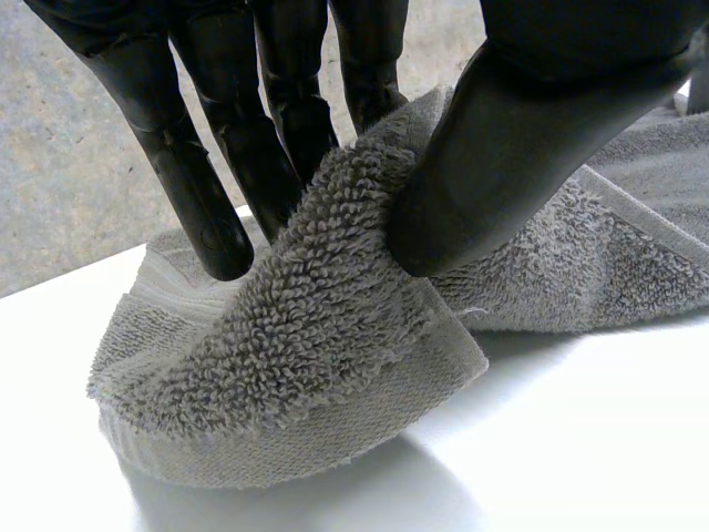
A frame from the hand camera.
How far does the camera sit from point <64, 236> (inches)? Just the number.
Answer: 21.9
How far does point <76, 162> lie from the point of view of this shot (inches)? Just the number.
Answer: 21.6
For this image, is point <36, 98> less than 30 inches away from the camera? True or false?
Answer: true
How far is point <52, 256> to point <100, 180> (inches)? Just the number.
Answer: 4.5
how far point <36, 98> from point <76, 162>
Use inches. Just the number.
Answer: 3.2
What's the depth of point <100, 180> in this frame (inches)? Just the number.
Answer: 22.2
